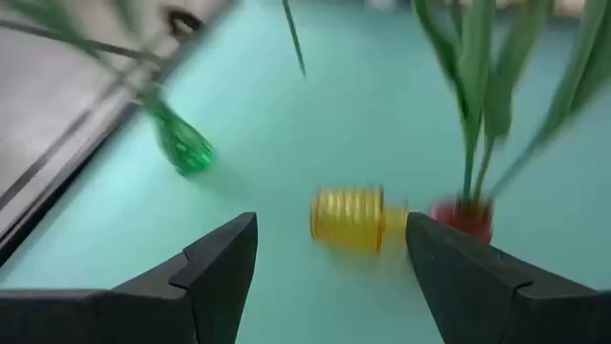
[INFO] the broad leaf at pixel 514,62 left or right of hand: Right.
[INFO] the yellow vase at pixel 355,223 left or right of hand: Right.
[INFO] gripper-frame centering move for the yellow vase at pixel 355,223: Right: 3.5 cm and down: 8.7 cm.
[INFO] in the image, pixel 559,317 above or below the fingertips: Below.
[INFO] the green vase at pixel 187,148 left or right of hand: Left.
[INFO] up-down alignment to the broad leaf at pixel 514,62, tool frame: Up: 5.6 cm.
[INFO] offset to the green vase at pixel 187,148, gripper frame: Left: 17.3 cm, down: 5.4 cm and forward: 30.7 cm.
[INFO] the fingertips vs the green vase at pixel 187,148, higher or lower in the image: Lower.
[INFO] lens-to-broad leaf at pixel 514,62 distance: 17.4 cm.
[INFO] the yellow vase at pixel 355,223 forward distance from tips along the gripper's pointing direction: 16.1 cm.
